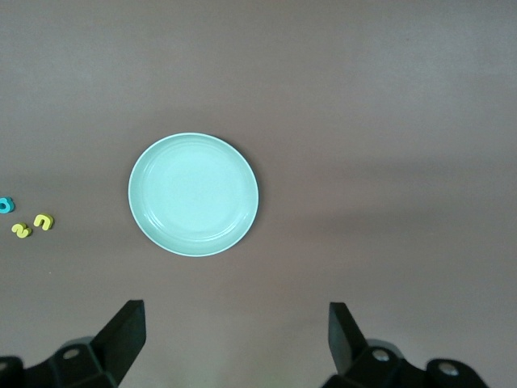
1. How far should you strafe to line up with the green plate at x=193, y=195 in inches?
3.7 inches to the left.
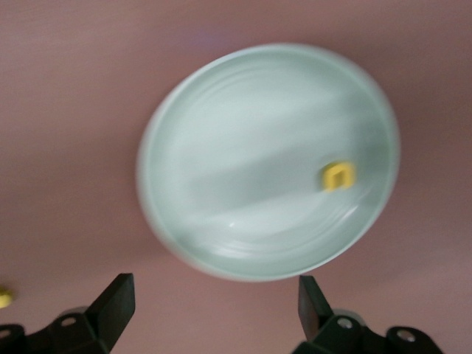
2. How far should you strafe to line up with the green plate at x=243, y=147 in inches?
0.6 inches to the right.
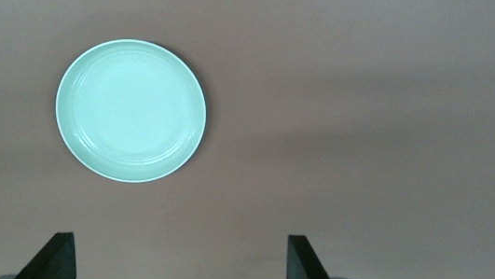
3. How far should you strafe to line up with the green plate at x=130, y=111 in inches?
3.7 inches to the left.
